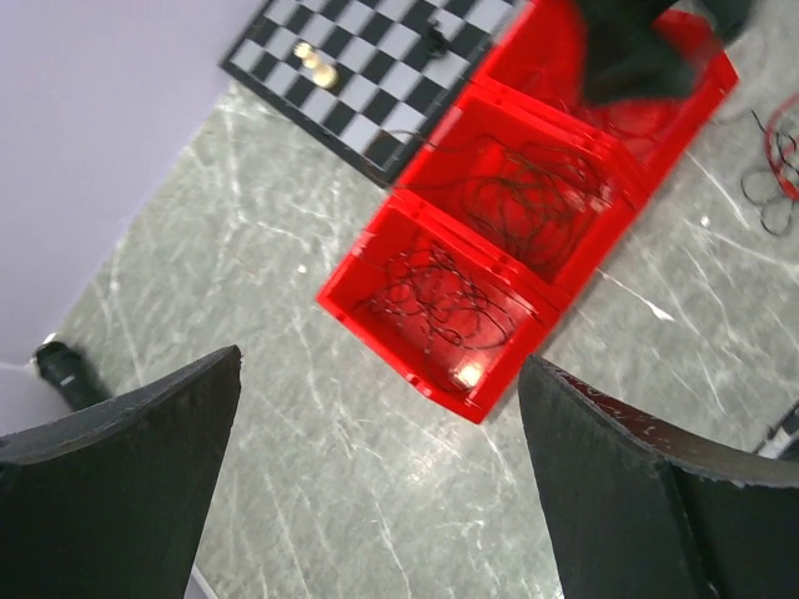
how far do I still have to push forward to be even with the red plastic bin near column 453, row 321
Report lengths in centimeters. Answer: 20.8 cm
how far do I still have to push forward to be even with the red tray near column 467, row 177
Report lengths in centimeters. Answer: 32.8 cm
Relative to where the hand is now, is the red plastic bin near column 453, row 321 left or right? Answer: Right
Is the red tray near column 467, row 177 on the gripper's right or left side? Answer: Right
